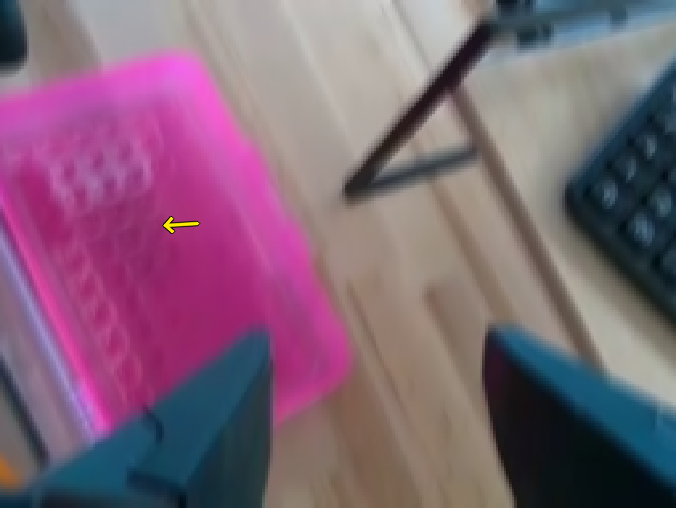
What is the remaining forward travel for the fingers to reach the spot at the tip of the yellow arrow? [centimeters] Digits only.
26.5

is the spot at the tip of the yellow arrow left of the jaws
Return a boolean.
True

